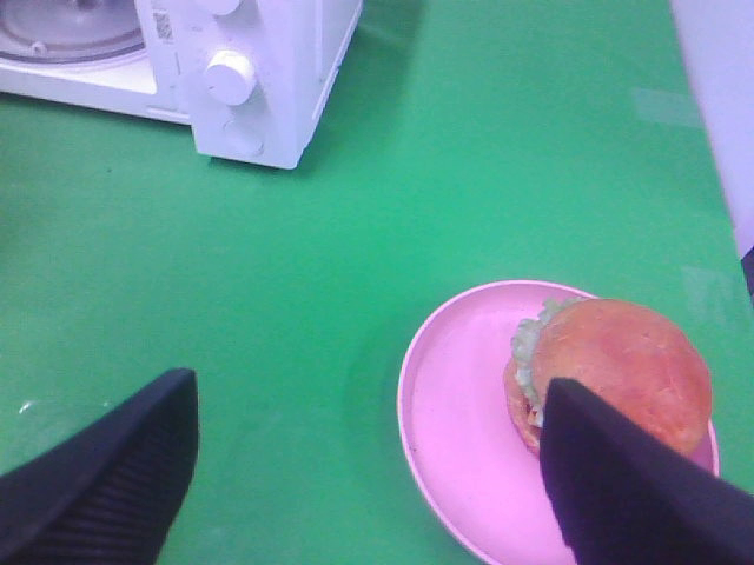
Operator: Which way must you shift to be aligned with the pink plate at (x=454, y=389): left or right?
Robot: Right
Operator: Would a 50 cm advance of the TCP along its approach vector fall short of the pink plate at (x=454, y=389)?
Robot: No
